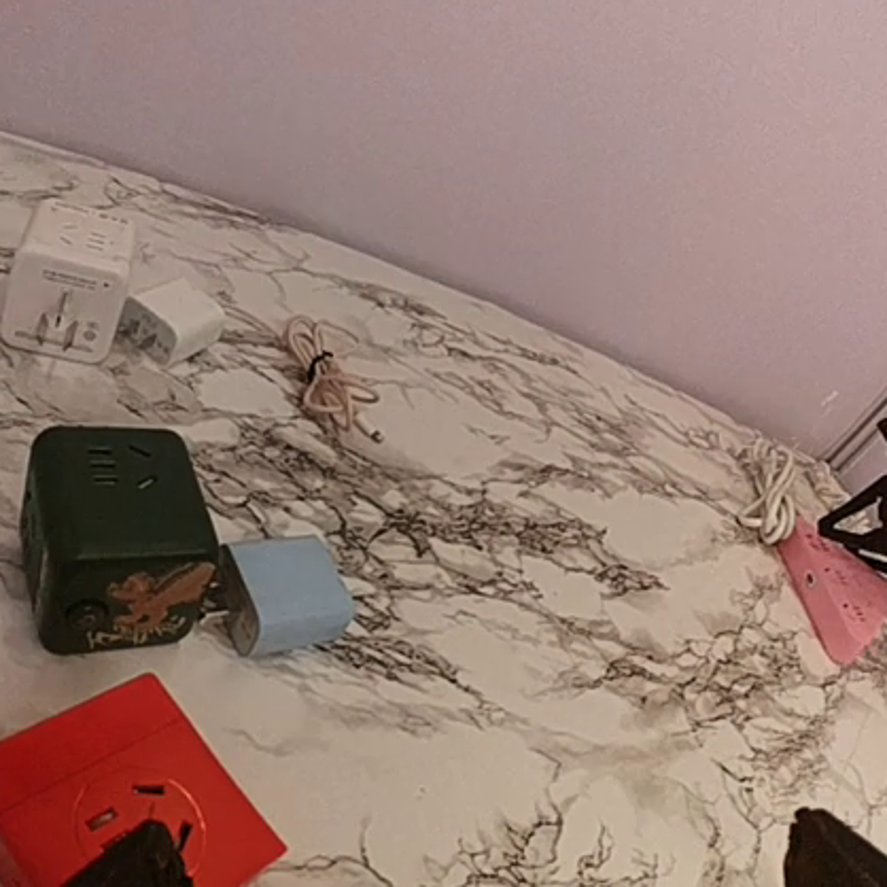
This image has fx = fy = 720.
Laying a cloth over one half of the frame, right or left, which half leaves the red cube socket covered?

left

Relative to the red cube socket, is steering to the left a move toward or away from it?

toward

